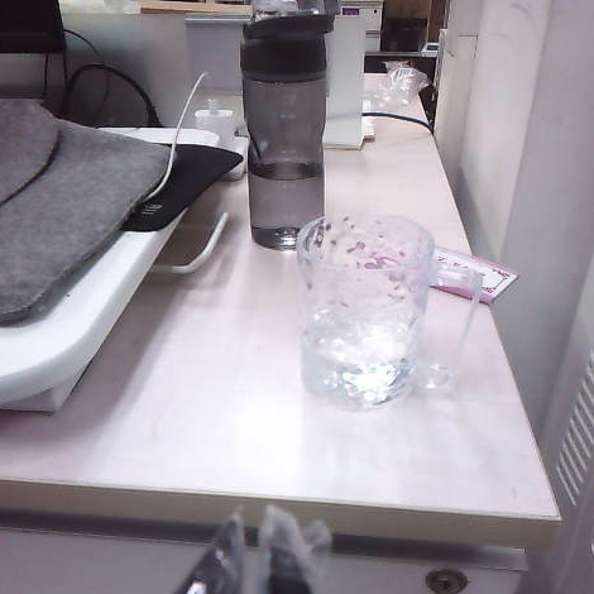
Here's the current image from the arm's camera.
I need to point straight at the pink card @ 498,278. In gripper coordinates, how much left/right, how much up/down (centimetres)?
Right 16.3 centimetres, then down 12.9 centimetres.
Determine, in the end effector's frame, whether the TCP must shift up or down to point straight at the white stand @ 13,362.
Down.
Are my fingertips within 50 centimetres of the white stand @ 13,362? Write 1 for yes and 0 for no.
1
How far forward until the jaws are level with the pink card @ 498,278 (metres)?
0.358 metres.
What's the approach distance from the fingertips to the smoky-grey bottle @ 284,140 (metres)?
0.422 metres.
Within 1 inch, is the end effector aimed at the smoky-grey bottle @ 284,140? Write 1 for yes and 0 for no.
0
